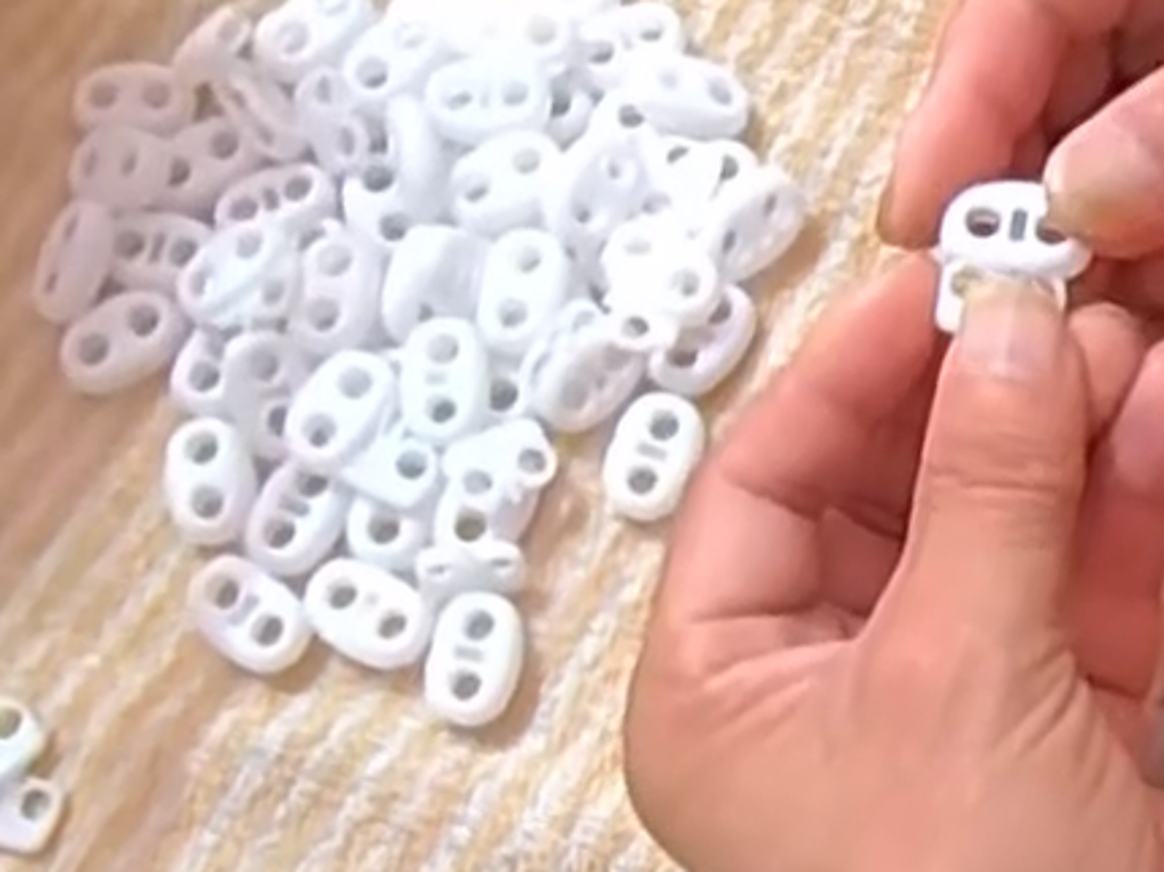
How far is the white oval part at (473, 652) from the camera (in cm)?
30.7
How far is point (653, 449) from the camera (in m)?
0.31
